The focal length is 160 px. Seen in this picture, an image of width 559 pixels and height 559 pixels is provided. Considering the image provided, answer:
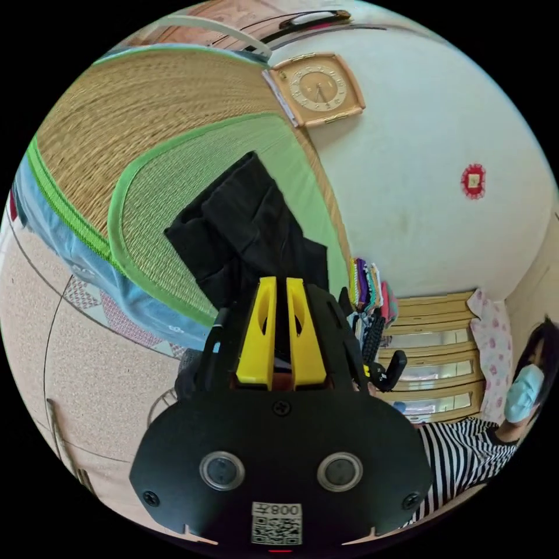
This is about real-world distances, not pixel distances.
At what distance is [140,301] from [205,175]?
7.14 inches

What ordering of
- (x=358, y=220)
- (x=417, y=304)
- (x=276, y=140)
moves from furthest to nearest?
1. (x=417, y=304)
2. (x=358, y=220)
3. (x=276, y=140)

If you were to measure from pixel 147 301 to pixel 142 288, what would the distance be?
0.035 metres

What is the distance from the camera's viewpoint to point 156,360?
0.501 metres

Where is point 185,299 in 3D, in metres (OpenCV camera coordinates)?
(-0.104, 0.014, 0.157)

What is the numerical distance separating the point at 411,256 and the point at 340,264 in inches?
32.12

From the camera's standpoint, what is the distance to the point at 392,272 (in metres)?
1.389

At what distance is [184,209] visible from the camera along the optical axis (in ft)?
0.518

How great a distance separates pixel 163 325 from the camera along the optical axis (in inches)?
7.26

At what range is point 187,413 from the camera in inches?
1.67

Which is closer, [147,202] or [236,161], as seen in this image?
[147,202]

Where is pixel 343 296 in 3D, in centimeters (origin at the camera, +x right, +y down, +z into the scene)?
(35.6, 6.4, 91.5)

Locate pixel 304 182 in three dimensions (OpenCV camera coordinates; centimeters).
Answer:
(7.7, -36.7, 51.6)

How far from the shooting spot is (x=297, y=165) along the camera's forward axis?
482mm

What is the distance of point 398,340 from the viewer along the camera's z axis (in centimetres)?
151.7

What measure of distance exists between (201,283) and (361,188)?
1.063 meters

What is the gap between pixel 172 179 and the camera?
0.457 feet

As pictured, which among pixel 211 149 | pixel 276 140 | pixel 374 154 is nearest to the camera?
pixel 211 149

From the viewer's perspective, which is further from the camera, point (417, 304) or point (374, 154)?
point (417, 304)

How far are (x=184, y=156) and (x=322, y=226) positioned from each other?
597 millimetres

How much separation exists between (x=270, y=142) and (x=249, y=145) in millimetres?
117

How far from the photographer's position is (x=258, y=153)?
29.4cm
